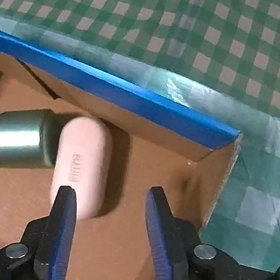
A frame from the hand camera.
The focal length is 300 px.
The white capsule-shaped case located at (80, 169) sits 20 cm from the camera.
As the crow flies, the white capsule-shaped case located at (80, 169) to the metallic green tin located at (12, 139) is 5 cm.
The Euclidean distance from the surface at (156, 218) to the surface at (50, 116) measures 14 cm.
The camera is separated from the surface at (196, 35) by 59 cm.
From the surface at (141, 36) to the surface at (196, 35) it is 12 cm.
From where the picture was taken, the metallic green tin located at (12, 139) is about 19 cm away.
